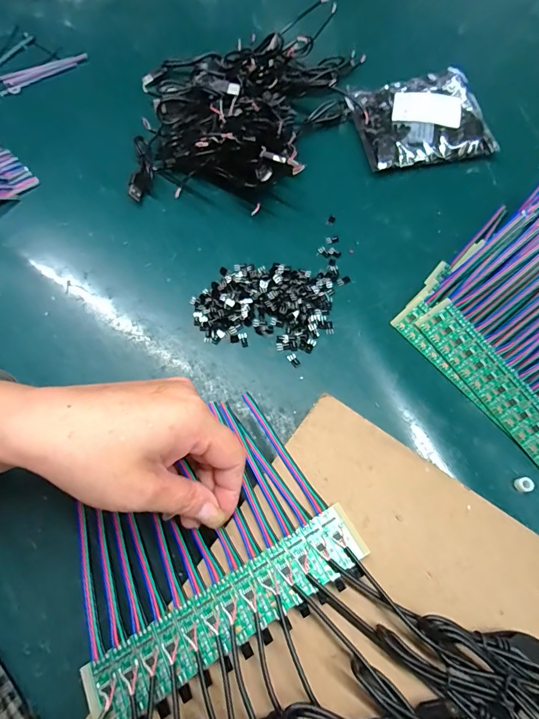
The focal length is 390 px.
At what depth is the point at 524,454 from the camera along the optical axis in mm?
291

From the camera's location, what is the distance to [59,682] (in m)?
0.236

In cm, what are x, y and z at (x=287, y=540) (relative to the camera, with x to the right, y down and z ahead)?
(1.1, 10.9, 23.3)

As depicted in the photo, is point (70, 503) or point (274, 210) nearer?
point (70, 503)

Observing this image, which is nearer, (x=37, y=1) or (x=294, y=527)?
(x=294, y=527)

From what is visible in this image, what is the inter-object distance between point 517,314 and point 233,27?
0.605 meters

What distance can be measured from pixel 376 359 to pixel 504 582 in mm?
170

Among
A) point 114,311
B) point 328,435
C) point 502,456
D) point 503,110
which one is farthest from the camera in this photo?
point 503,110

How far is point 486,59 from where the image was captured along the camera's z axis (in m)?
0.485

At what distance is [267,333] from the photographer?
0.334m

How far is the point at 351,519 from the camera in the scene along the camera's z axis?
241 millimetres

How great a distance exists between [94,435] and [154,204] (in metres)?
0.289

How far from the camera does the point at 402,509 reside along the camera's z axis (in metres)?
0.244

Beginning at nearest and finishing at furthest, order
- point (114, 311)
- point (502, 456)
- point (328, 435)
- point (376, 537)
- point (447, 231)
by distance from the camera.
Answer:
point (376, 537)
point (328, 435)
point (502, 456)
point (114, 311)
point (447, 231)

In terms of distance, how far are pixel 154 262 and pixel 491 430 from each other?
32.4 cm

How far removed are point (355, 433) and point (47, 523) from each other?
0.224 m

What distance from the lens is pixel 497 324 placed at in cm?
30.3

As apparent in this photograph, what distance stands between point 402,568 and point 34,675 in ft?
0.761

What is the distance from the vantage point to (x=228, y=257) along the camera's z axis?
36.5 cm

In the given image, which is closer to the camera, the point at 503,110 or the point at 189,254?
the point at 189,254

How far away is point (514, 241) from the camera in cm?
30.4

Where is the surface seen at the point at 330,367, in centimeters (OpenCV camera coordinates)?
(5.1, 0.7, 32.2)

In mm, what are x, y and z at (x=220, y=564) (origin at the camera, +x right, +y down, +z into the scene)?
(-29, 121, 229)
